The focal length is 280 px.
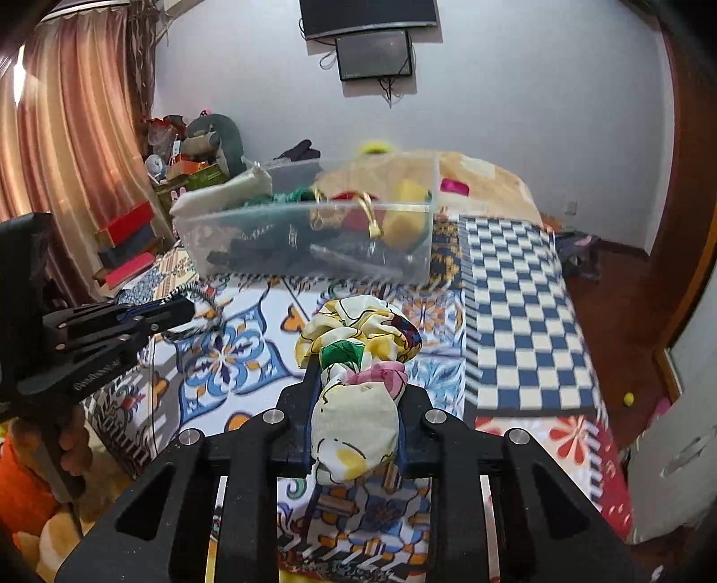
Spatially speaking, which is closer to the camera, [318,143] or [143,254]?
[143,254]

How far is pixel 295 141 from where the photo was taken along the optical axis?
4.996ft

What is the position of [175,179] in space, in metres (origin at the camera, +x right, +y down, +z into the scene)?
(-1.055, -0.715, 1.322)

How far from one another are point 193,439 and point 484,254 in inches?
10.35

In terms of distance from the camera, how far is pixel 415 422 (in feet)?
0.248

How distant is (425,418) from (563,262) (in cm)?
152.5

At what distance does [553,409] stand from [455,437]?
11.0 centimetres

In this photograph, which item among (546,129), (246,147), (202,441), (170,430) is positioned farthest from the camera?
(246,147)

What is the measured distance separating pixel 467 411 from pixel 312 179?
31.8cm

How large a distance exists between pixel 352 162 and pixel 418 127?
4.320 ft

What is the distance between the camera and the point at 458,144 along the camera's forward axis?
1300mm

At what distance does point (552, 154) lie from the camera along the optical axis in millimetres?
1129

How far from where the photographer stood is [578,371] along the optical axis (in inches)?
5.26

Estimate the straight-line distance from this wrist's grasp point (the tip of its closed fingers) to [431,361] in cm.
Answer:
6.3

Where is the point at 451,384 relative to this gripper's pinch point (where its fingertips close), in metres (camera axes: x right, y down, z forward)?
(0.059, 0.015, 0.023)

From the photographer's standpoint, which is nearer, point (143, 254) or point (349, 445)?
point (349, 445)

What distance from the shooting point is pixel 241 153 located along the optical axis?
1.539 metres

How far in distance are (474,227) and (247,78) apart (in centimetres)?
182.8

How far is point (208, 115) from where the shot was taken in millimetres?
1409

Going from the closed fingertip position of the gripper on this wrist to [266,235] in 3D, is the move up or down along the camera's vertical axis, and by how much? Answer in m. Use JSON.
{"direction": "up", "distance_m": 0.089}

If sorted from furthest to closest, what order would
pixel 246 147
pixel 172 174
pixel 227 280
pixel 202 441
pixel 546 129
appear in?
1. pixel 246 147
2. pixel 172 174
3. pixel 546 129
4. pixel 227 280
5. pixel 202 441

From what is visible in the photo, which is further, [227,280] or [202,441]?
[227,280]

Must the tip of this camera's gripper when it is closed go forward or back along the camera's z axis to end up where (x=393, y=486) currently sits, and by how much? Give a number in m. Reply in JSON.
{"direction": "back", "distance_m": 0.019}

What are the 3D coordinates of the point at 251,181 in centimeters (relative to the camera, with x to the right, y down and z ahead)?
(-10.0, -11.6, 24.9)

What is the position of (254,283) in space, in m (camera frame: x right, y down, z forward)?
(-0.094, -0.014, 0.260)

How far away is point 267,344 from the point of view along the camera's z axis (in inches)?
7.70

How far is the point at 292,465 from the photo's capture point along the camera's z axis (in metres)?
0.063
